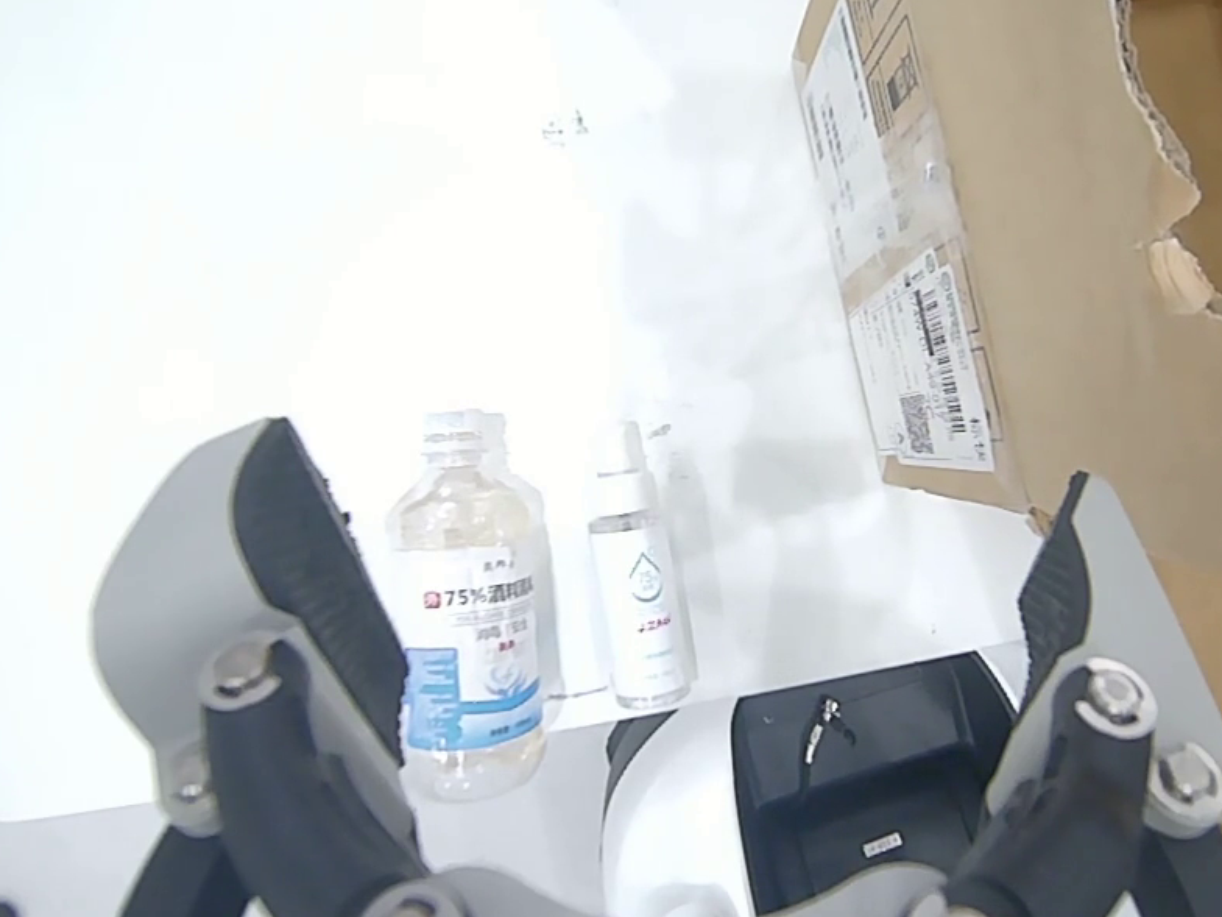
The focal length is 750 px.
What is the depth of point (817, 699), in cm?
77.5
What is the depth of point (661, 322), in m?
0.40
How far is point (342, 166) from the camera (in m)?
0.39
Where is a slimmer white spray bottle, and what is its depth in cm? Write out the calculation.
Position in the image: (641, 610)
Opposite edges: (614, 423), (658, 709)
Size in pixels = sqrt((658 - 614)^2 + (709 - 423)^2) = 289 px
Actual size ≈ 14.6 cm
Depth = focal length * actual size / size in pixels = 750 * 14.6 / 289 = 37.9 cm
